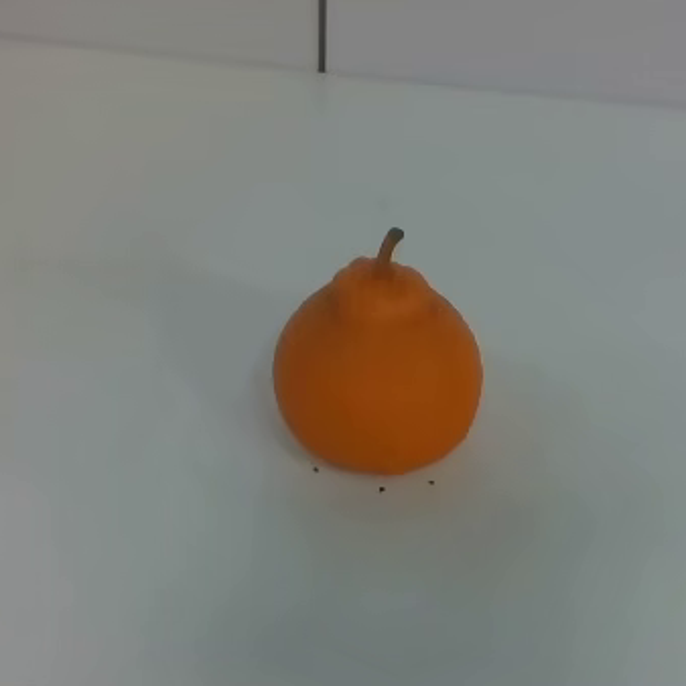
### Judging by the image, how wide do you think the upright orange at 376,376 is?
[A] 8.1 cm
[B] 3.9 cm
[A] 8.1 cm

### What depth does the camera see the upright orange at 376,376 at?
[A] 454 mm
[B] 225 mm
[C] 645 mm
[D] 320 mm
[A] 454 mm

